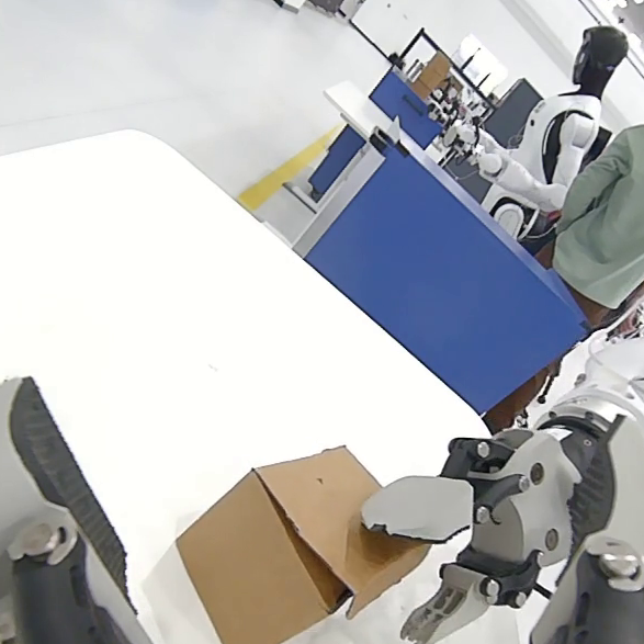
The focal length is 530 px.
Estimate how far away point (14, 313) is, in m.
0.327
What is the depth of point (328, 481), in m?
0.294
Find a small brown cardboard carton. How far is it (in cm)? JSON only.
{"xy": [280, 553], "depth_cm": 25.9}
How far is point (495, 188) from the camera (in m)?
2.325
